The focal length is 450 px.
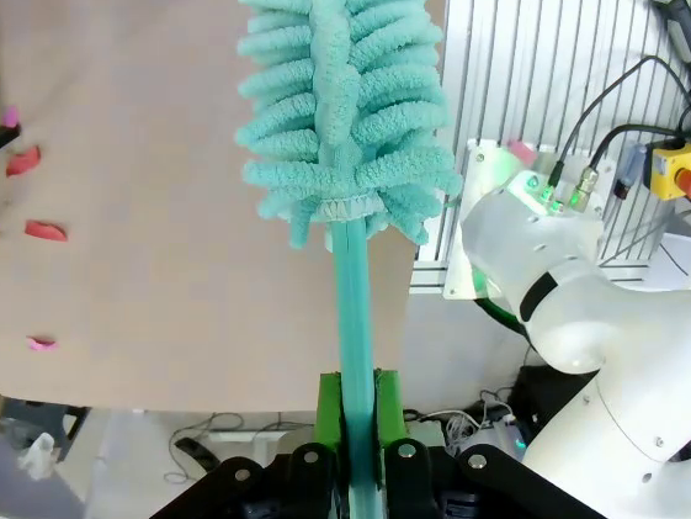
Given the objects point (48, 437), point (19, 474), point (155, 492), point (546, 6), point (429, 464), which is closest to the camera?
point (429, 464)

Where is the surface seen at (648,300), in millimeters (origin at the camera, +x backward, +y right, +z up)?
(-331, 268, -34)

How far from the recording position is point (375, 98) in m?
0.114

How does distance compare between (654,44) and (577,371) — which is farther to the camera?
(654,44)

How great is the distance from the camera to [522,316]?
1.486 ft

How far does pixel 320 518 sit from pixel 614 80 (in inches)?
25.05

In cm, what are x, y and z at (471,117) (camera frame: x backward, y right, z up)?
(-52.5, 15.7, 17.6)

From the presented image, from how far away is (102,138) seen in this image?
354 mm

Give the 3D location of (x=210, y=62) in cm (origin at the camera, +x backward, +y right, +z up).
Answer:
(-33.3, -11.0, 16.3)

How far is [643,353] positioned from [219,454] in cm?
212.6

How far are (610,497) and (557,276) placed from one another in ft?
0.746

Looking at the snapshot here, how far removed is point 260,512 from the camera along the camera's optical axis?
96mm

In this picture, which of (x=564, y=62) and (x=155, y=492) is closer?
(x=564, y=62)

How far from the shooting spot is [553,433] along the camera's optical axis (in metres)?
0.373

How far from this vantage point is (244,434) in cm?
193.1

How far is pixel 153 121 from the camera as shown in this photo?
35.4cm

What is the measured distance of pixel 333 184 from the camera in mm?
112

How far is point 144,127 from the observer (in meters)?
0.355

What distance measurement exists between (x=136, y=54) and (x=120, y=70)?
0.020m

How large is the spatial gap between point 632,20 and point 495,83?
0.237 metres

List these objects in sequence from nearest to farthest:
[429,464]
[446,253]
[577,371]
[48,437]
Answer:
[429,464]
[577,371]
[446,253]
[48,437]

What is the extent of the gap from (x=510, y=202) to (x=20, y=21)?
1.892 feet
